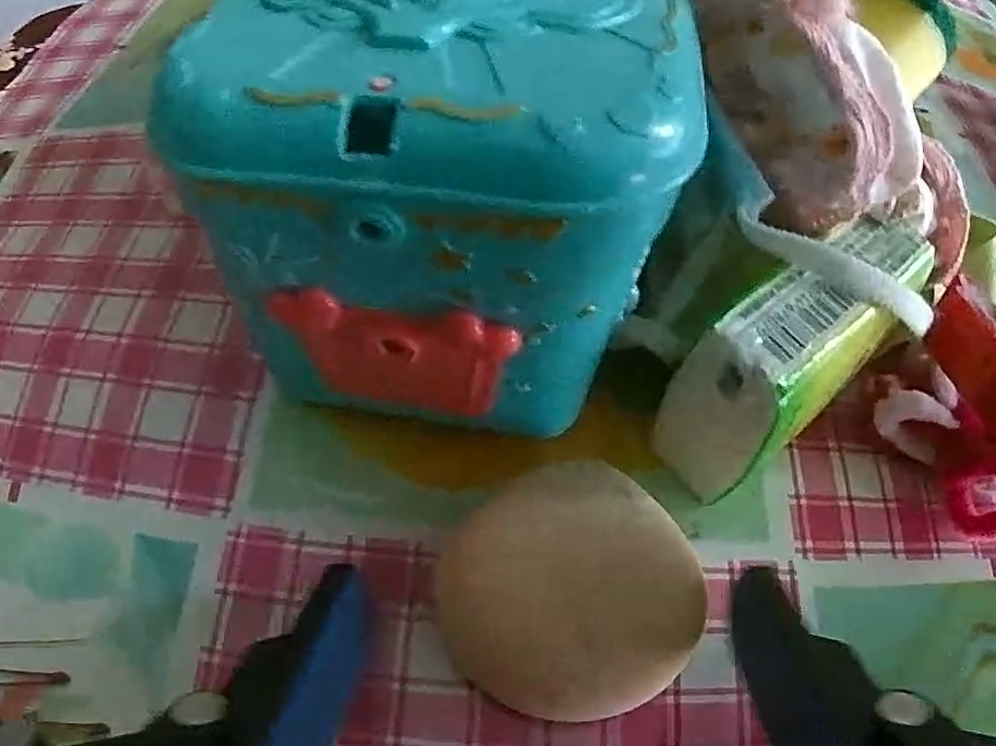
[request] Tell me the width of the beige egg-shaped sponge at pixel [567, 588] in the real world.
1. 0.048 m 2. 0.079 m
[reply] 1
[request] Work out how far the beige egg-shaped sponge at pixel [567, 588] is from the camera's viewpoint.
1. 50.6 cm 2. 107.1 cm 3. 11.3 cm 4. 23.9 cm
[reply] 3
